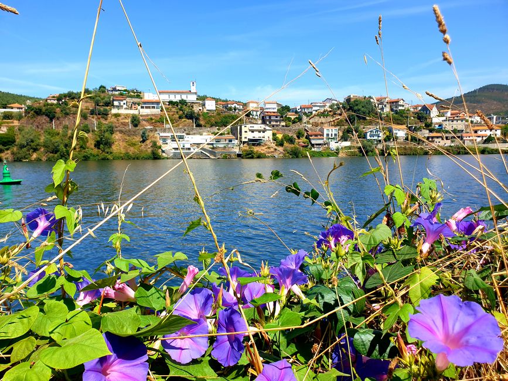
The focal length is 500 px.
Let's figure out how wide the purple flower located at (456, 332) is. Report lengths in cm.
8.4 cm.
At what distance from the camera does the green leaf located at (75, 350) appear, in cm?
44.5 cm.
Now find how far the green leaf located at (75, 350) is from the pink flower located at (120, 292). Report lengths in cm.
16.1 cm.
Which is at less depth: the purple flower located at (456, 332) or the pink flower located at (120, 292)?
The purple flower.
